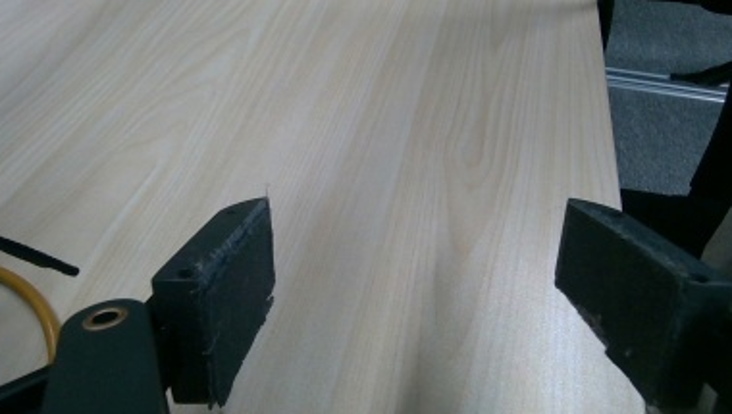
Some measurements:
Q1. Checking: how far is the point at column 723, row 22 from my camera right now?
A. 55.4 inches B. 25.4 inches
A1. A

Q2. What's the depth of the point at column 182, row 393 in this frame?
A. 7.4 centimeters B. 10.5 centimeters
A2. A

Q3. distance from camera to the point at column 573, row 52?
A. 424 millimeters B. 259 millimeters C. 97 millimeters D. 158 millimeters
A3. B

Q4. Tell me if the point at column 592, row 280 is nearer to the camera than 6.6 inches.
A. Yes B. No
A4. A

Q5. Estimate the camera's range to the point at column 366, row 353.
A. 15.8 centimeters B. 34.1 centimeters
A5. A

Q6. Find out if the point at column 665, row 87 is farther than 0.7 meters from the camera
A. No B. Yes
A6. B

